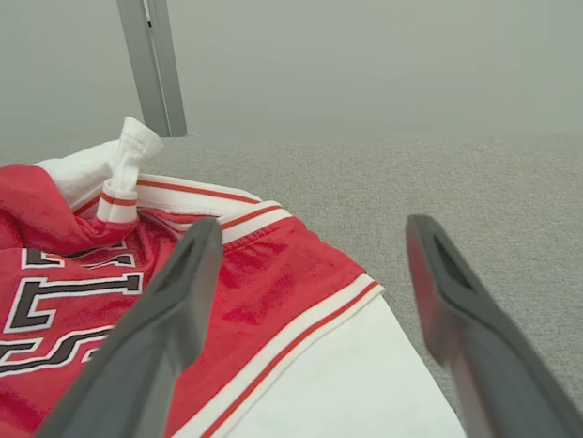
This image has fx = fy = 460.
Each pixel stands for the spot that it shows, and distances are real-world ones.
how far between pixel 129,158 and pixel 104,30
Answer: Approximately 551 millimeters.
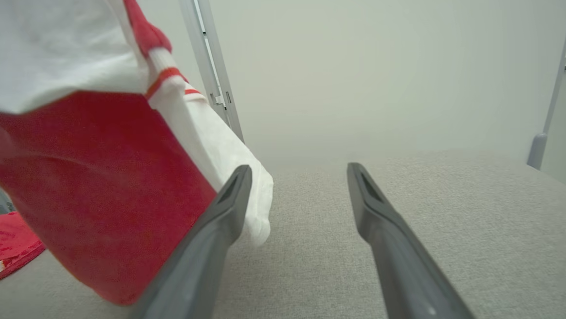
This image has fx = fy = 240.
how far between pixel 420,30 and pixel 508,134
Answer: Approximately 447 millimeters.
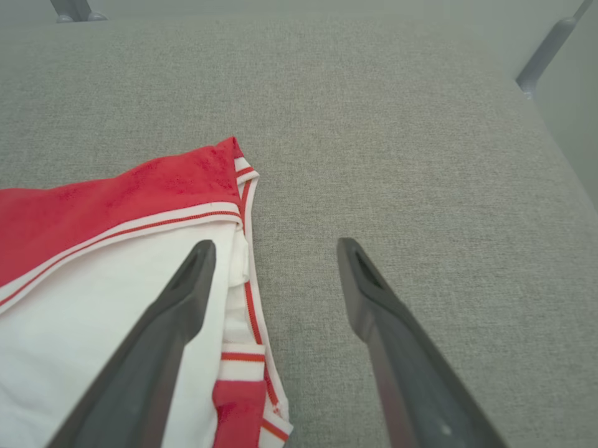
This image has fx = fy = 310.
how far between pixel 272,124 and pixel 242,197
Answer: Approximately 76 millimeters.
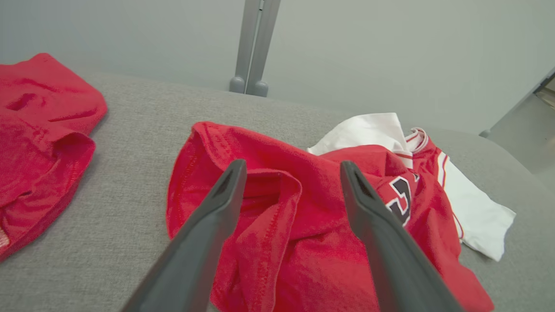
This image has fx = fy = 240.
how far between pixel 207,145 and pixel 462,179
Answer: Approximately 370 millimeters.
